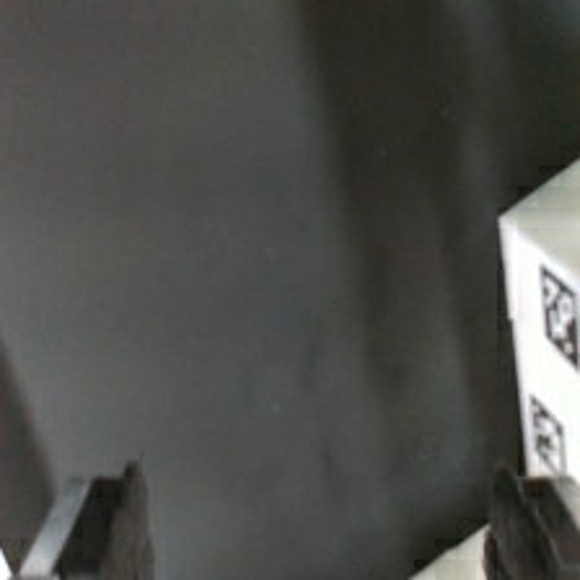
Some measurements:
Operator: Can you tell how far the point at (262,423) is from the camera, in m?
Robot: Approx. 0.199 m.
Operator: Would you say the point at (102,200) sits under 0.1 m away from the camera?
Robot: No.
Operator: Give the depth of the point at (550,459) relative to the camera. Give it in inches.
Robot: Approx. 7.8 in.
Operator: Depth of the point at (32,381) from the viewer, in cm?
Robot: Approx. 18.1 cm.
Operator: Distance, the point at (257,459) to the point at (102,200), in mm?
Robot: Approx. 98 mm.
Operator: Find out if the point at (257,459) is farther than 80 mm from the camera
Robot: Yes.
